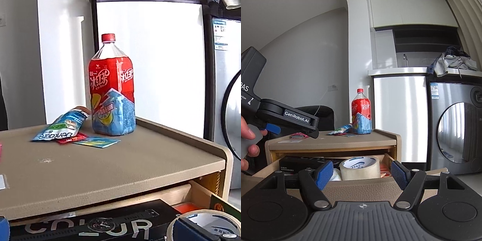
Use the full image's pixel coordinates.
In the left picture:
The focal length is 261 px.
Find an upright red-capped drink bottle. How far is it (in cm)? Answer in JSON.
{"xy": [112, 90], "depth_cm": 49.3}
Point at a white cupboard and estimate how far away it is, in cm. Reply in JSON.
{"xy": [150, 62], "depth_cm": 100.3}
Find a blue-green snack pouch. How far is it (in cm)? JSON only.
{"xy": [60, 128], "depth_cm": 54.8}
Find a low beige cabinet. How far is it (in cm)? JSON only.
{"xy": [60, 173], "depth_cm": 35.7}
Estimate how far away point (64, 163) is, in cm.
39.9
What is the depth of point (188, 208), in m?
0.395
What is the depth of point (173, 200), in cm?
41.0
